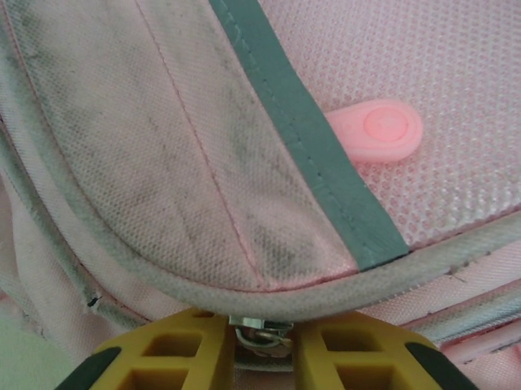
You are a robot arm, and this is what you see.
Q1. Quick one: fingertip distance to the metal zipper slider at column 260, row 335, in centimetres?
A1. About 2.4 cm.

